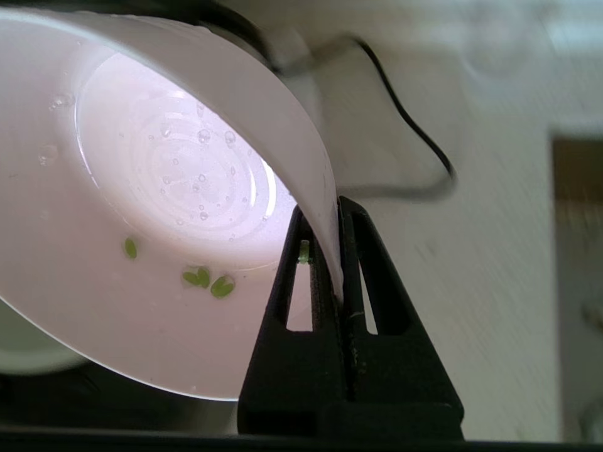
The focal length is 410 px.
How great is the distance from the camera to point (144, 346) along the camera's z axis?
148mm

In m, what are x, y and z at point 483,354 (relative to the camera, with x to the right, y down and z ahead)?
(0.173, 0.123, 0.390)

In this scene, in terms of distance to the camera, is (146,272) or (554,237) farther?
(554,237)

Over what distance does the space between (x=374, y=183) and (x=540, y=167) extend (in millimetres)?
178

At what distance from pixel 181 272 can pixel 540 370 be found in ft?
1.202

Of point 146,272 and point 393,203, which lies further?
point 393,203

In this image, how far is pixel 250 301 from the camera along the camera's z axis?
0.161m

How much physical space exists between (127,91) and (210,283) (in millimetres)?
79

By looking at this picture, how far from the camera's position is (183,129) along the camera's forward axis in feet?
0.459

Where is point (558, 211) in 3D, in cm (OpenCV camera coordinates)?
(26.7, -1.5, 42.6)

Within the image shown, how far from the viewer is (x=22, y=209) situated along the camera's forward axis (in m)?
0.133

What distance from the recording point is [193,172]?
150mm

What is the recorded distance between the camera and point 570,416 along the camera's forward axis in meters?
0.374

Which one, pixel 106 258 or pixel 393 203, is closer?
pixel 106 258

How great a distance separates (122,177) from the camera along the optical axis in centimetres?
15.2

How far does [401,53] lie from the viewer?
485 mm

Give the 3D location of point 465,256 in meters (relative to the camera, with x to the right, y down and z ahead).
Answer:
(0.168, 0.031, 0.420)

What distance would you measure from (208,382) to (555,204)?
42.1cm

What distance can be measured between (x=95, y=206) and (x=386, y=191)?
0.340 meters

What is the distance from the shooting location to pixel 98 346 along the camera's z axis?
0.471ft

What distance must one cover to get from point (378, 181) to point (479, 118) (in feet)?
0.448
